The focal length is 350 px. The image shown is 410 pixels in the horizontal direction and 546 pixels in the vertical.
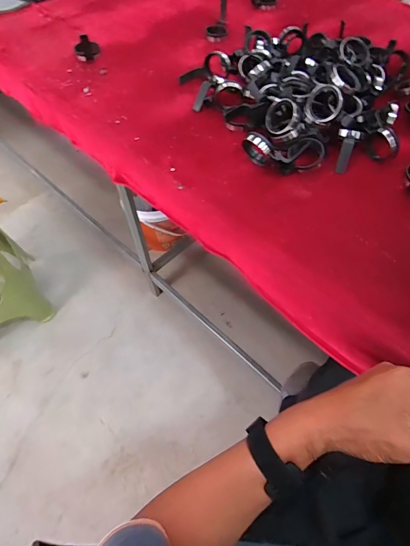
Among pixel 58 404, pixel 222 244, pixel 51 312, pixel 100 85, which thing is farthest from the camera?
pixel 51 312

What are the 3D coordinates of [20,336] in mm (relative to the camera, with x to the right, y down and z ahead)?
(-620, 209, 1226)

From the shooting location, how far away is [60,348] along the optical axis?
119.5 centimetres

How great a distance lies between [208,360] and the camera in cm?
115.6

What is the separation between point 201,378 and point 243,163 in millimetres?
701

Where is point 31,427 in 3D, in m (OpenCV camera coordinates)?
(-0.509, 0.452, 1.080)

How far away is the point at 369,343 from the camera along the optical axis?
518 mm

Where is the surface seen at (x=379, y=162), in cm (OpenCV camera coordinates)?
(35.1, -22.3, 67.0)

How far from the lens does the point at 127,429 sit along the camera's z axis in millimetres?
1065

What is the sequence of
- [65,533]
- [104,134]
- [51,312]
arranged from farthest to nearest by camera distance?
[51,312] > [65,533] > [104,134]

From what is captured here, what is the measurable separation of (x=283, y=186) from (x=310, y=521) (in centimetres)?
52.7

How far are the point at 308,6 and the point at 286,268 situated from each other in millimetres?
962

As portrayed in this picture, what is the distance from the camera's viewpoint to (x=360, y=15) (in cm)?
101.6

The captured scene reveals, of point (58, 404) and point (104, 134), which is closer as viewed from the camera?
point (104, 134)

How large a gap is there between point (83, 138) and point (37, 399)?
797 millimetres

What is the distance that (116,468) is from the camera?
1.022m

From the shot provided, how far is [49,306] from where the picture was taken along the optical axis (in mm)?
1228

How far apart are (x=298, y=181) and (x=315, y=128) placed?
0.113 meters

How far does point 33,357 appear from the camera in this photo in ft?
3.885

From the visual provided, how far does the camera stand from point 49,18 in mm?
1020

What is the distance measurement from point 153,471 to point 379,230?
0.889 meters

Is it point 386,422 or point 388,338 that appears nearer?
point 386,422

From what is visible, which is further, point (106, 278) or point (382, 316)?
point (106, 278)
